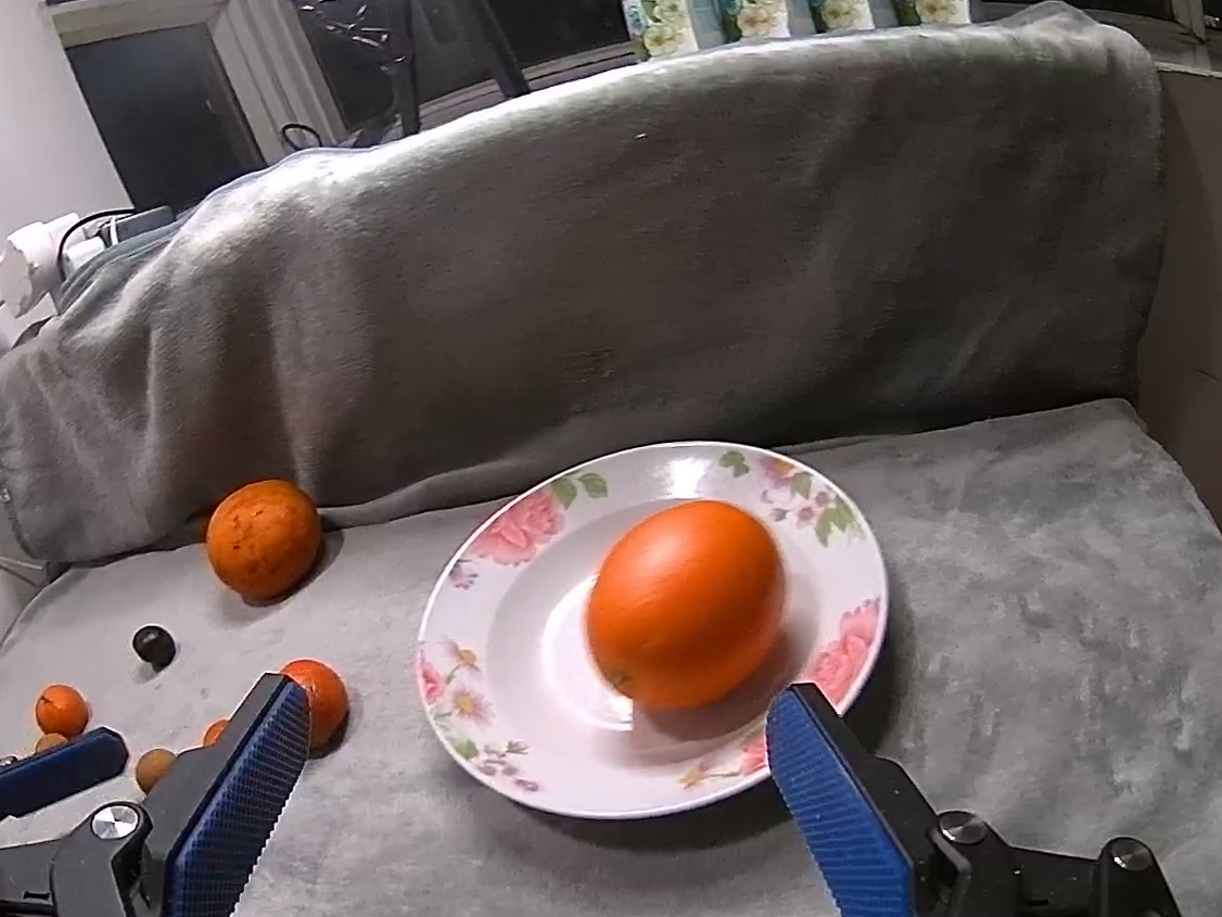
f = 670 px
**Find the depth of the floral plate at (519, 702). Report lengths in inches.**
~9.7 inches

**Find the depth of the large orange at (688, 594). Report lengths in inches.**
~7.4 inches

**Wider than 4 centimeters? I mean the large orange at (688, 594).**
Yep

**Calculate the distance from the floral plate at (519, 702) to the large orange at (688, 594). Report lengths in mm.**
~90 millimeters

